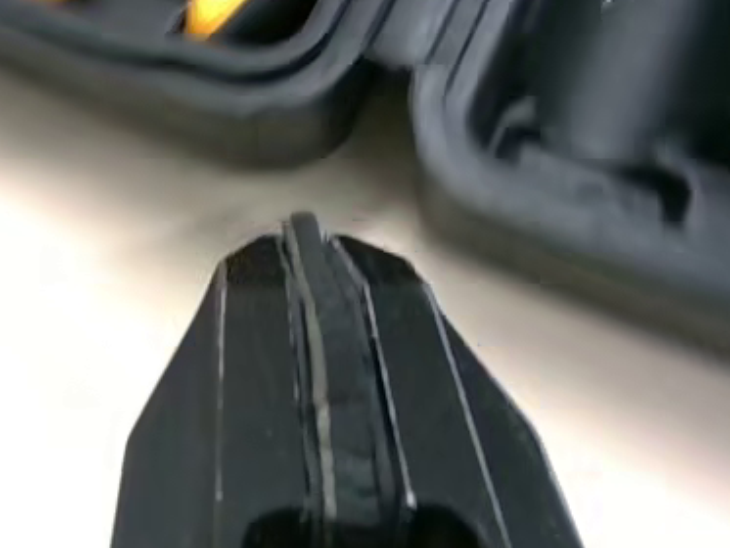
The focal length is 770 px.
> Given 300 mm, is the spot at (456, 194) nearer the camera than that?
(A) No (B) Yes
B
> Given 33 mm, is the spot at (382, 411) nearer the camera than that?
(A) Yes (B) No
B
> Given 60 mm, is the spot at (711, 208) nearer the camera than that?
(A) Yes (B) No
B
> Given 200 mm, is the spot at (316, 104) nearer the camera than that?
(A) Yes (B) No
A
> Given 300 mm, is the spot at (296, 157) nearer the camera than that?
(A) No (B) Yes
B
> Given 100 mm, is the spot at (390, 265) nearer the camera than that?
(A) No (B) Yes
B
